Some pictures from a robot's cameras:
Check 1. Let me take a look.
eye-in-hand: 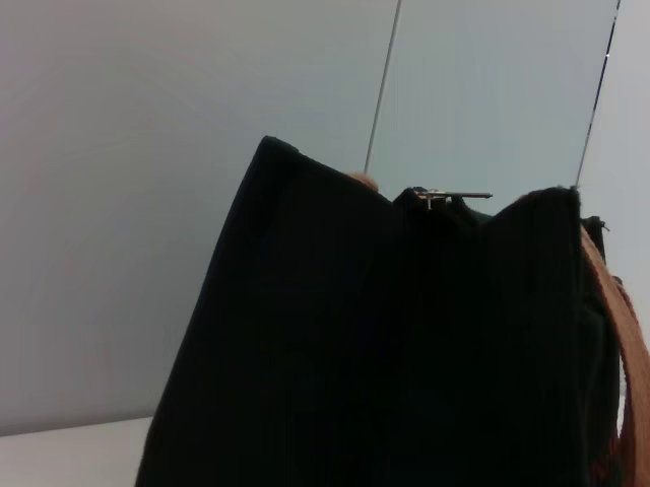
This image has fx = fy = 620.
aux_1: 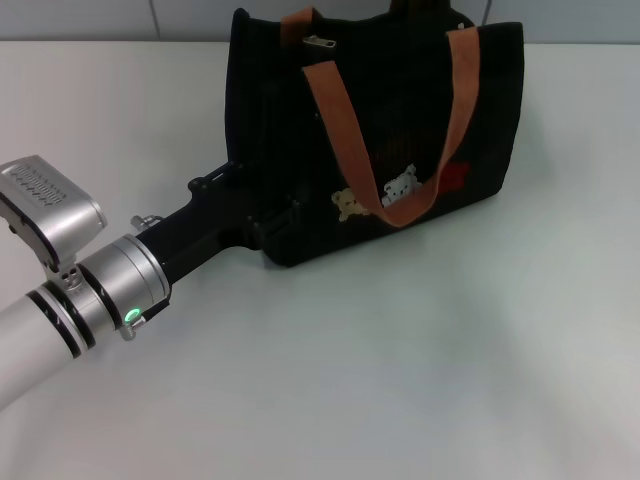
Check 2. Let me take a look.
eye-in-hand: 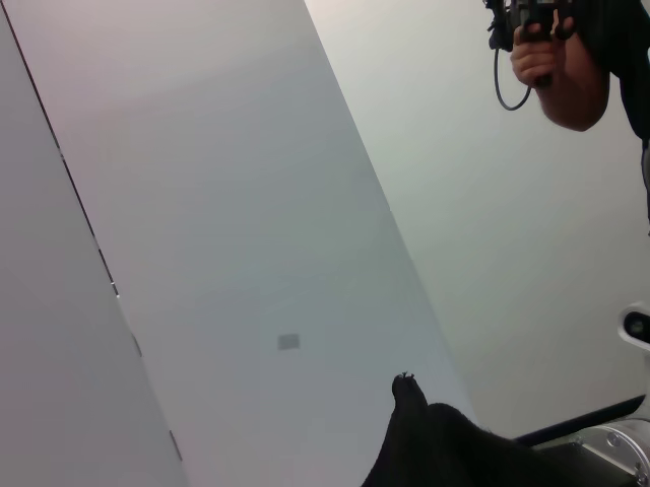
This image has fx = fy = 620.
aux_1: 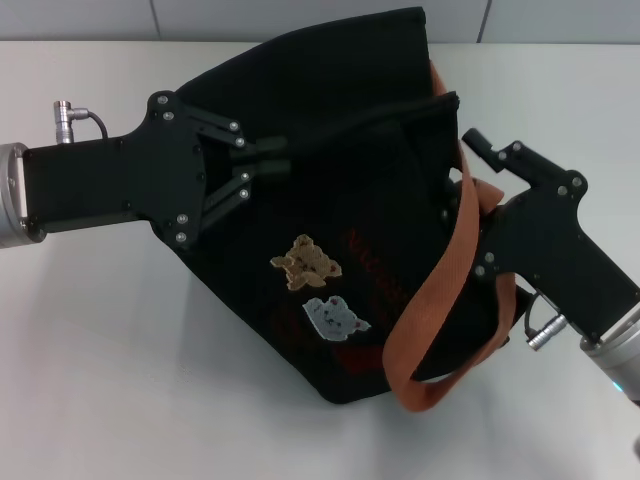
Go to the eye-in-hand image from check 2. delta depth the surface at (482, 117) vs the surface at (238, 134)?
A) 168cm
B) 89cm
B
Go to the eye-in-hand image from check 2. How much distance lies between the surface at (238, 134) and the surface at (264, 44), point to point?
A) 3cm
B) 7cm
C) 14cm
C
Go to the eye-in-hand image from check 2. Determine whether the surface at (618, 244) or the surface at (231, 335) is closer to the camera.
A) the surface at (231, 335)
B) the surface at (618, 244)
A
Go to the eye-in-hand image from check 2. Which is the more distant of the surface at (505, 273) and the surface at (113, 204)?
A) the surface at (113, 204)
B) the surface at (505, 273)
B
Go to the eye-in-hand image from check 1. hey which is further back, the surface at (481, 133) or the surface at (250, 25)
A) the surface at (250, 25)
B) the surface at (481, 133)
B
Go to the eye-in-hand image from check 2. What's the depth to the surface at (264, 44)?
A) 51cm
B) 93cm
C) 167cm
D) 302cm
B
